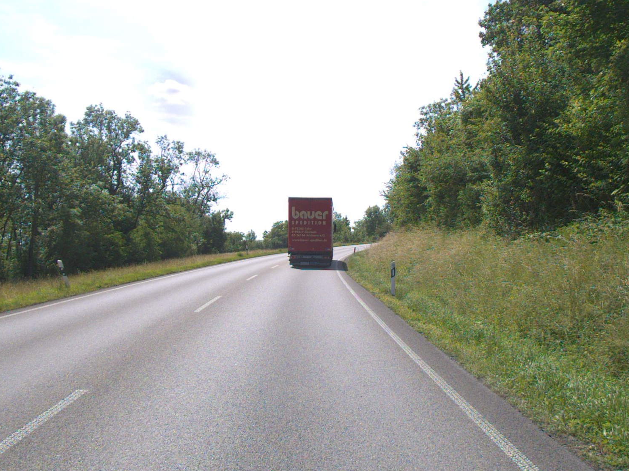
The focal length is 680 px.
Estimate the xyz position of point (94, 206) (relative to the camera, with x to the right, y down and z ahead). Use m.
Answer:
(-21.73, -2.69, 67.08)

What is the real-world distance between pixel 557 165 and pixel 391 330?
316 inches

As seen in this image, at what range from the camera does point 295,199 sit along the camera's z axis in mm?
38885

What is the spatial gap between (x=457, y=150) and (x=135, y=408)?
2645 cm

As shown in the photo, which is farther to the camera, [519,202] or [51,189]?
[51,189]

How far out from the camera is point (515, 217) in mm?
20328

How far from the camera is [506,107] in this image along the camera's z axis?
1976 cm

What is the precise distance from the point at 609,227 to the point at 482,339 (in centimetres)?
412

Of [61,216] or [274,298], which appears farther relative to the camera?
[61,216]

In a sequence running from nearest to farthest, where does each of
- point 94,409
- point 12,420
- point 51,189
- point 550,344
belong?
1. point 12,420
2. point 94,409
3. point 550,344
4. point 51,189

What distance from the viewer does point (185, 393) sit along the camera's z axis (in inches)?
271

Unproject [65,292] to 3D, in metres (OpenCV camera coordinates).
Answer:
(-7.02, 1.54, 19.10)

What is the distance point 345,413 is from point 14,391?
11.3 feet

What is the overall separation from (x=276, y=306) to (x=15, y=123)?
42023mm

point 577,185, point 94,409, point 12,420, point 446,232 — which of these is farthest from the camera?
point 446,232

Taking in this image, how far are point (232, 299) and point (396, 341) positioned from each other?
795 centimetres

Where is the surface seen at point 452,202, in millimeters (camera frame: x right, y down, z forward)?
(6510, -1490, 32444)

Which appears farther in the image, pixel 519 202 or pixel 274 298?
pixel 519 202

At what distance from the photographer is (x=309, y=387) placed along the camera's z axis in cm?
724

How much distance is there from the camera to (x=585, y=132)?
53.7 feet

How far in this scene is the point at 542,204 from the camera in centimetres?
1861

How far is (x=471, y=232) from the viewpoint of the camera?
2704 cm

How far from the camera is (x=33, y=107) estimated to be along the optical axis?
5126cm
